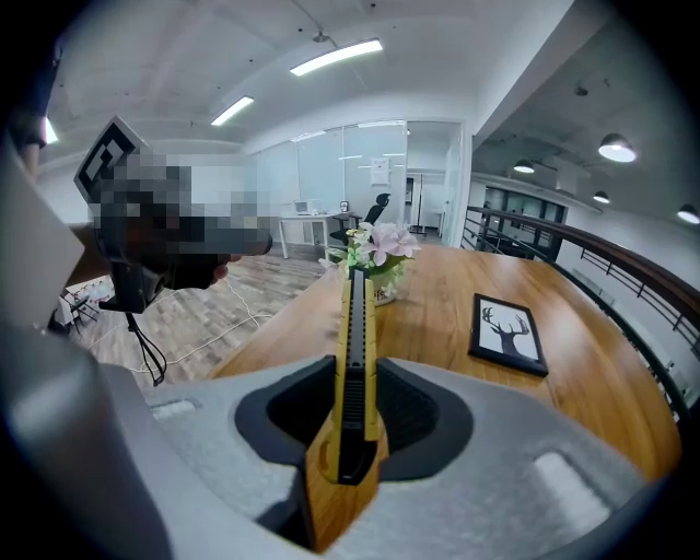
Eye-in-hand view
### Compute the depth of the spot at pixel (263, 310) in camera coordinates.
1.6 meters

### From the camera's point of view, how much farther is the spot at pixel (319, 270) than the utility knife near (354, 317)?
2.3 meters

### Range to the spot at pixel (399, 143)?
2.3 meters

### In this picture, how far from the camera is the spot at pixel (203, 233)?
0.1 meters

### Let me know the depth of the spot at pixel (345, 149).
2.6 meters

